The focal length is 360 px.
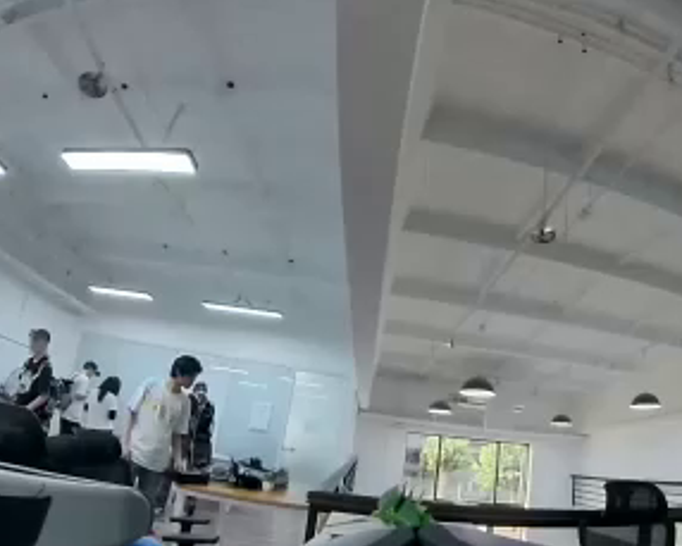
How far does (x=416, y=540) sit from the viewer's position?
8.4 centimetres

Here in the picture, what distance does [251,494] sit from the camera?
2.268 m

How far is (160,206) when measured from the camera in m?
4.287

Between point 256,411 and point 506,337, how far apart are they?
4050 millimetres

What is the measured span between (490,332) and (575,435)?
252.6 cm

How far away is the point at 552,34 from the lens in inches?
68.79

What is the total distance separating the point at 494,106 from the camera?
92.75 inches

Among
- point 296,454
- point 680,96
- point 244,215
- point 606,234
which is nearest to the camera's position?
point 680,96

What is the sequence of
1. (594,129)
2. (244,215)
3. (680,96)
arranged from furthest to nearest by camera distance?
(244,215) → (594,129) → (680,96)

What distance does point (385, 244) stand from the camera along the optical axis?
170.7 cm

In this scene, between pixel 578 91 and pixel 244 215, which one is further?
pixel 244 215

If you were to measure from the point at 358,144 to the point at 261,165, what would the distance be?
8.248 ft

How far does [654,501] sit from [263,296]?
206.80 inches

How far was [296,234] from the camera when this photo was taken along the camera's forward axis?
4.484 m

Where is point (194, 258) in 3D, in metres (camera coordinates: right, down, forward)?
(-2.129, -0.246, 5.336)

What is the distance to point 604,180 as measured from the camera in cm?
243.1

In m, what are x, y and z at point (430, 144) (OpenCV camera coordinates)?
(0.684, -1.061, 2.862)

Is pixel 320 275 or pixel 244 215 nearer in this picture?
pixel 244 215

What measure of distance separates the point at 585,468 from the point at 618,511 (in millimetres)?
5225

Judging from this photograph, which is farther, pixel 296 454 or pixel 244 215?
pixel 296 454

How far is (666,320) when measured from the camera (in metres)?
3.864

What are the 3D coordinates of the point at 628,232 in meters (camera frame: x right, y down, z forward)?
(2.795, -0.537, 2.914)

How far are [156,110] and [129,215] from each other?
193.6 centimetres
